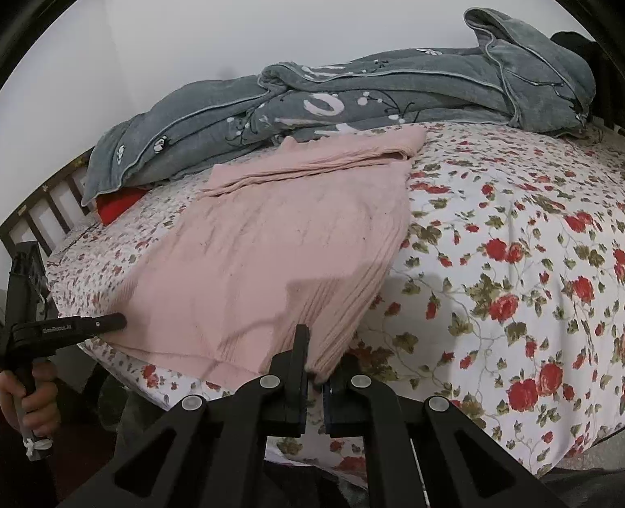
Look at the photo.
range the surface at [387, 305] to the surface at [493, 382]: 87 millimeters
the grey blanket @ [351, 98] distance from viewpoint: 502 millimeters
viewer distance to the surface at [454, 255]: 154 millimeters
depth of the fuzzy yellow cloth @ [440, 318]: Can't see any fuzzy yellow cloth
